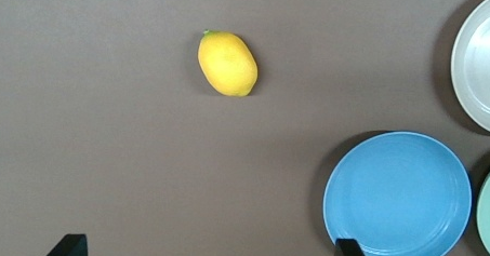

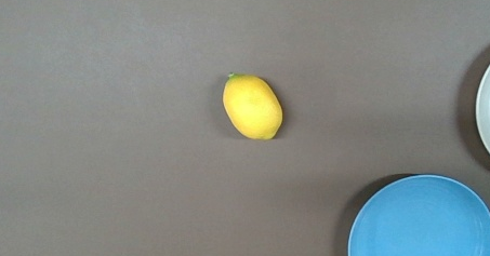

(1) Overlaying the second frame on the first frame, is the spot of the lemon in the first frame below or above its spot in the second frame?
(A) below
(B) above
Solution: (B) above
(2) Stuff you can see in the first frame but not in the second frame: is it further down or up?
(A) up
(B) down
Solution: (B) down
